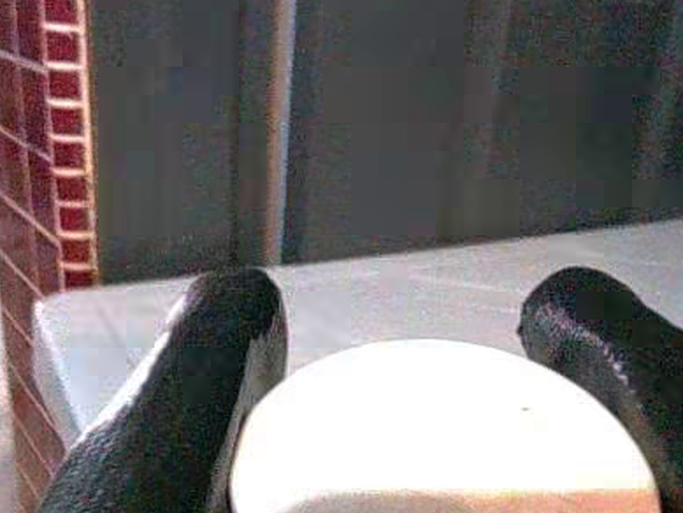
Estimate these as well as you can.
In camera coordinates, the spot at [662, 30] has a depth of 24.5 in.
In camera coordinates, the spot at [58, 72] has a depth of 15.1 in.
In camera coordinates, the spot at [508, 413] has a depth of 2.7 in.
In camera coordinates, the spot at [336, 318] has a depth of 16.6 in.
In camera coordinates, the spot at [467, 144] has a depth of 20.9 in.
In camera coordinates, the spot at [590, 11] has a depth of 22.1 in.
